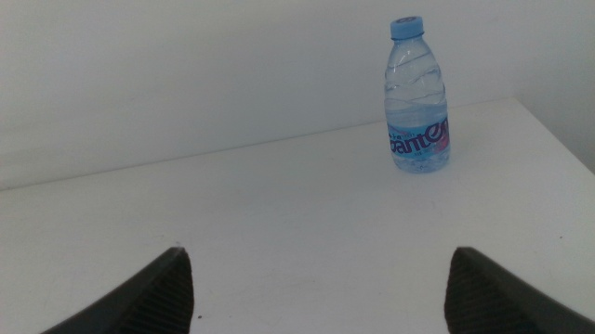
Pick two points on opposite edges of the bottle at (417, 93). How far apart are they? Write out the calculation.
Actual span ≈ 6.0 cm
Endpoints: (385, 96), (444, 92)
Span in the image = sqrt((444 - 385)^2 + (96 - 92)^2) = 59 px
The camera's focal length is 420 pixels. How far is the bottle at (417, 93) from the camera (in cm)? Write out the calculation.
Distance from the camera = focal length * actual span / span in the image = 420 * 6.0 / 59 = 42.7 cm
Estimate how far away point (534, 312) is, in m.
0.081
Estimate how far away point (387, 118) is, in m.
0.462
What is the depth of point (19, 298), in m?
0.436
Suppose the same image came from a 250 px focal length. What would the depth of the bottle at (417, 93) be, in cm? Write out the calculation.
Distance from the camera = focal length * actual span / span in the image = 250 * 6.0 / 59 = 25.4 cm
